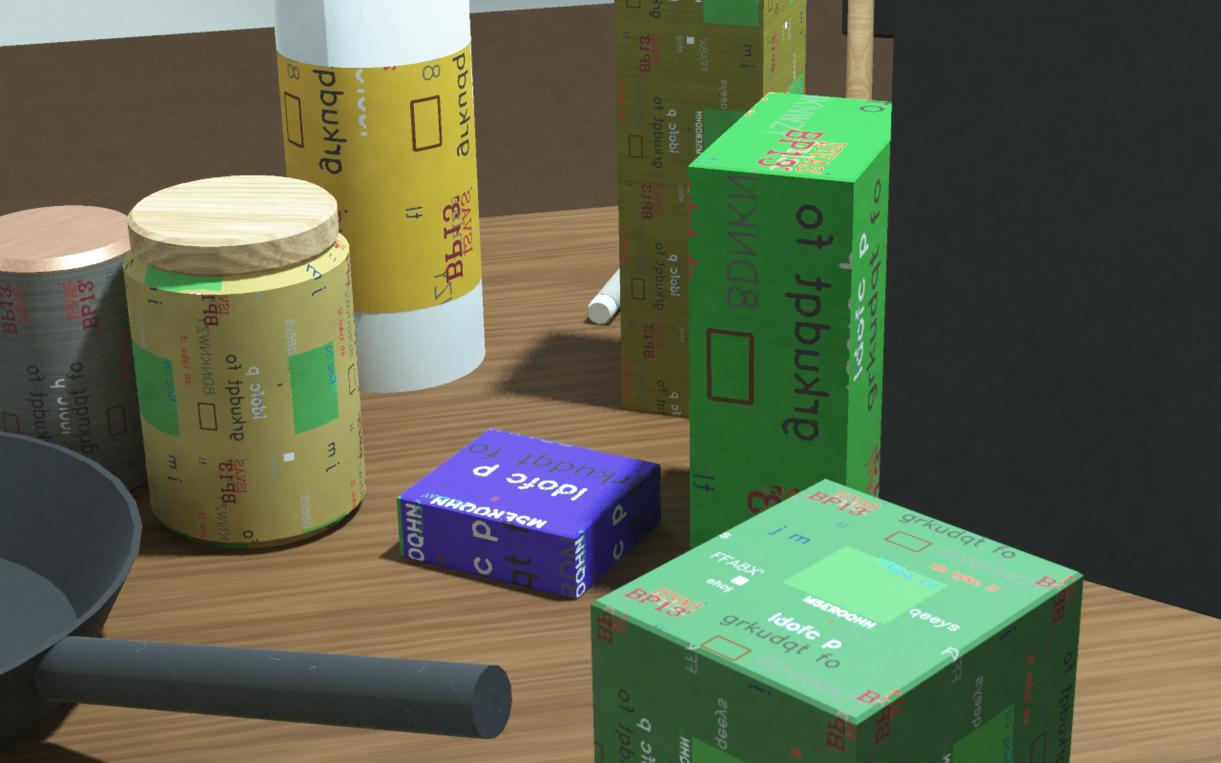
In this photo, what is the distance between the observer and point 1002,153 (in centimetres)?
61.8

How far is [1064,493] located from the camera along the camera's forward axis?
25.34 inches

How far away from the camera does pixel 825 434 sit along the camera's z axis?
2.610 feet

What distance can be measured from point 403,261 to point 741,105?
0.584 feet

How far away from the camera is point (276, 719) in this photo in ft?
2.212

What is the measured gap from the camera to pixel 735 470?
0.815 meters

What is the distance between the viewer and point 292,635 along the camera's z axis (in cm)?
80.7

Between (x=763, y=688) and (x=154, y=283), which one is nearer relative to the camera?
(x=763, y=688)

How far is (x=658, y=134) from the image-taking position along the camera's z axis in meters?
0.930

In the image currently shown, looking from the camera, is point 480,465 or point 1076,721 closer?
point 1076,721

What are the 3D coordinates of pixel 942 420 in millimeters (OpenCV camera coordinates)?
(101, 12, 660)

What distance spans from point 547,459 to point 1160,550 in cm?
31.0

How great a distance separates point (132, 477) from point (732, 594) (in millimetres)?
545

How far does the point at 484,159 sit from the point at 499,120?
0.863 ft

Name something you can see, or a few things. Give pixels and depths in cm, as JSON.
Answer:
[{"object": "box", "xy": [786, 305], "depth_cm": 78.1}, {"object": "can", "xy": [70, 336], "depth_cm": 87.7}]

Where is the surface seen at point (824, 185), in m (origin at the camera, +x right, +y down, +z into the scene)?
(0.075, -0.068, 0.758)

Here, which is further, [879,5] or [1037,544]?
[879,5]

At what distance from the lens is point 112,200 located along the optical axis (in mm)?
4049
